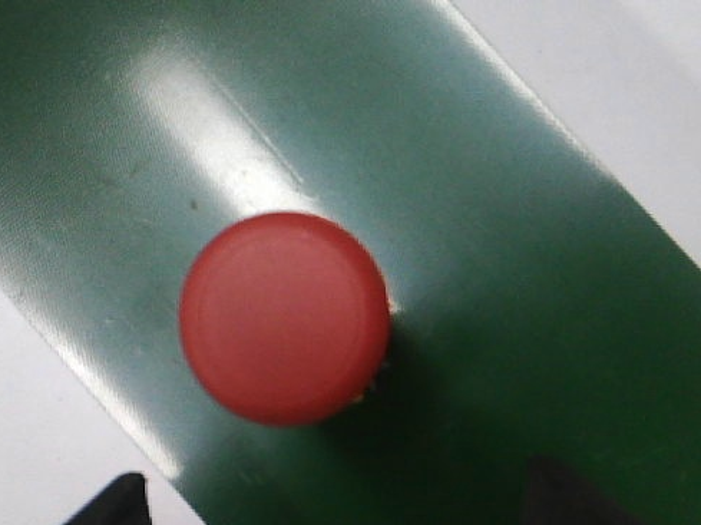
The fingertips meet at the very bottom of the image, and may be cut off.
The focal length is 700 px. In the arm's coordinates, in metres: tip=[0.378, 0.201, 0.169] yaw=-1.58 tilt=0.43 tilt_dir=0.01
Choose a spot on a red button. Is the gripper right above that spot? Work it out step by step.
Red button: at (283, 304)
Going straight down, the gripper lands at: (350, 463)
Error right in the picture ≈ -0.009 m
Error up in the picture ≈ 0.034 m
Picture right, in the arm's axes = (cos(yaw), sin(yaw)) = (cos(-1.58), sin(-1.58)) = (-0.009, -1.000)
Picture up, in the arm's axes = (-sin(yaw), cos(yaw)) = (1.000, -0.009)
Move = error right * picture right + error up * picture up = -0.009 * (-0.009, -1.000) + 0.034 * (1.000, -0.009) = (0.034, 0.009) m
New position = tip + move = (0.378, 0.201) + (0.034, 0.009) = (0.412, 0.210) m
Distance to move = sqrt(0.034^2 + 0.009^2) = 0.035 m
Lined up (within 0.02 m)? 0.035 >= 0.02, so no
